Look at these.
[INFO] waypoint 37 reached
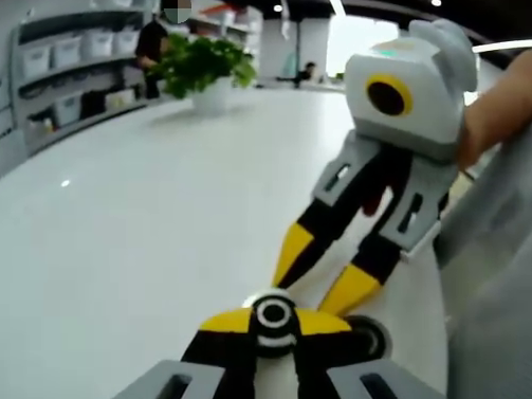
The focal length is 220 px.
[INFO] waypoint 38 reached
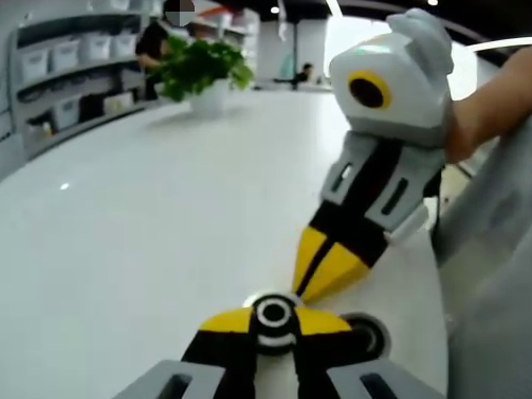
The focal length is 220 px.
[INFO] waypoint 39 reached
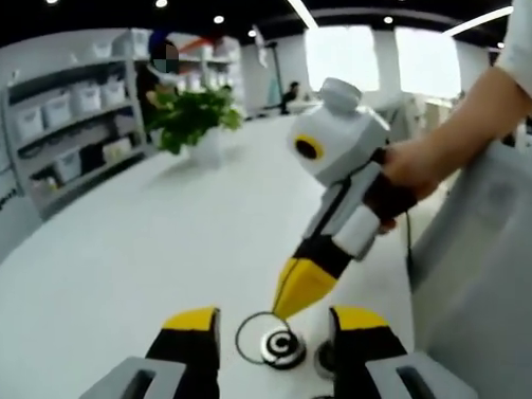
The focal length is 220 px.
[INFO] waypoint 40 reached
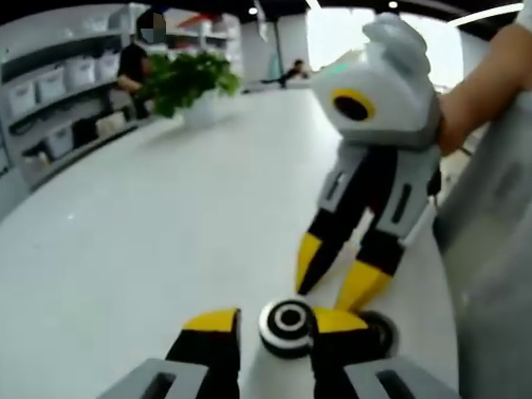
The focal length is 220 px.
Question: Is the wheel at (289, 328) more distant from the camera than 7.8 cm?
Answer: yes

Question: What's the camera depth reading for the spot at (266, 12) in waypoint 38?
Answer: The range from the camera to the spot at (266, 12) in waypoint 38 is 378.8 cm.

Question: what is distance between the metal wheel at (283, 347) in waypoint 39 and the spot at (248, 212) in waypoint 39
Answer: A string stretched from the metal wheel at (283, 347) in waypoint 39 to the spot at (248, 212) in waypoint 39 would measure 29.3 cm.

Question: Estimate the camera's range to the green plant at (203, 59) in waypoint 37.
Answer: The z-distance from the camera to the green plant at (203, 59) in waypoint 37 is 58.4 cm.

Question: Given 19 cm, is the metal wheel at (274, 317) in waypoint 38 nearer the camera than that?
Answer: yes

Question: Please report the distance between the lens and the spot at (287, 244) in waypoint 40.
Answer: The spot at (287, 244) in waypoint 40 is at a depth of 21.6 cm.

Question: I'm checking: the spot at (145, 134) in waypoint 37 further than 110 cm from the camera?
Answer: no

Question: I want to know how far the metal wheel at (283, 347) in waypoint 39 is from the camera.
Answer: Looking through the camera, the metal wheel at (283, 347) in waypoint 39 is about 17.0 cm away.

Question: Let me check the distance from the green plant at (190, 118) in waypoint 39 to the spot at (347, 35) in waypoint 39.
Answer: The 3D distance between the green plant at (190, 118) in waypoint 39 and the spot at (347, 35) in waypoint 39 comes to 489.5 cm.

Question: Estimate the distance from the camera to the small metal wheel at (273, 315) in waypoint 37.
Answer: The small metal wheel at (273, 315) in waypoint 37 lies at roughly 12.1 cm from the camera.

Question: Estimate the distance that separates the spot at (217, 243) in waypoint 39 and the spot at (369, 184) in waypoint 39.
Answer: Measured point to point, the spot at (217, 243) in waypoint 39 and the spot at (369, 184) in waypoint 39 are 28.0 cm apart.

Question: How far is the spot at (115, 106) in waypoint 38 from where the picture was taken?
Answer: Measured from the camera, the spot at (115, 106) in waypoint 38 is 177.8 cm away.

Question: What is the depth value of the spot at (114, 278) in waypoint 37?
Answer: The spot at (114, 278) in waypoint 37 lies at roughly 15.3 cm from the camera.

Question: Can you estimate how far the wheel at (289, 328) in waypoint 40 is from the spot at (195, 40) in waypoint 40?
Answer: Taking depth into account, the spot at (195, 40) in waypoint 40 and the wheel at (289, 328) in waypoint 40 are 379.7 cm apart.

